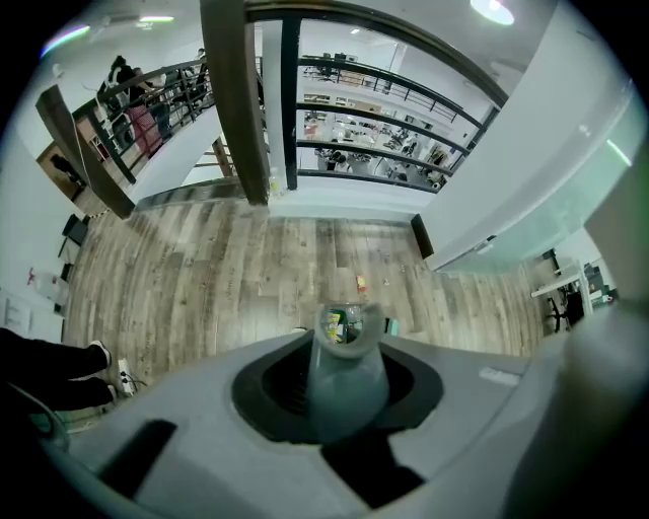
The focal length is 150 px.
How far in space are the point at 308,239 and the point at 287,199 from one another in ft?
0.98

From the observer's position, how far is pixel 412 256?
99.8 cm

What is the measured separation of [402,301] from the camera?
2.796ft

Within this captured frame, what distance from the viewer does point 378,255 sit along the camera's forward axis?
0.96m

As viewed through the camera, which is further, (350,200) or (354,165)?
(354,165)

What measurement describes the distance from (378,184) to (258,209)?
0.93 metres

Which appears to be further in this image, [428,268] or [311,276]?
[428,268]

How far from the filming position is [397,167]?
5.01 metres

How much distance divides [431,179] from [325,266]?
6.89 meters

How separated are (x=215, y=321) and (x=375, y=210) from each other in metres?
1.19

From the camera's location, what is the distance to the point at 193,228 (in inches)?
33.75

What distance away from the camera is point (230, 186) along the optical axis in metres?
1.05

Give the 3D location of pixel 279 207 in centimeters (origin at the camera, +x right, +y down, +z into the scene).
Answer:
(-31.1, -32.2, 92.0)

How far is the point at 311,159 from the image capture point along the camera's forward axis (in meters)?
2.74

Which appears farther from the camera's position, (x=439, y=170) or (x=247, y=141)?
(x=439, y=170)

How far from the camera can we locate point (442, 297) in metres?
0.90

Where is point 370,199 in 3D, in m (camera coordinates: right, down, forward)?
(0.299, -0.418, 1.027)
